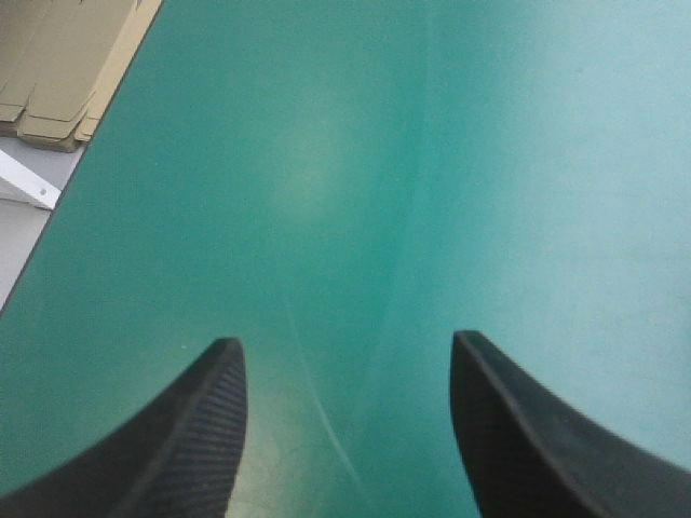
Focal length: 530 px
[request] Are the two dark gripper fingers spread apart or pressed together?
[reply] Spread apart
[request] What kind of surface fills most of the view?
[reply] A smooth, slightly shiny teal-green surface fills most of the view.
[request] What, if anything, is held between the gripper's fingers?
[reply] Nothing
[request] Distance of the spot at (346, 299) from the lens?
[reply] Around 9.7 in.
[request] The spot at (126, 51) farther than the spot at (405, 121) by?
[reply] Around 50.6 in.
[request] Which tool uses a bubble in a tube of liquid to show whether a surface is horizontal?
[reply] A spirit level
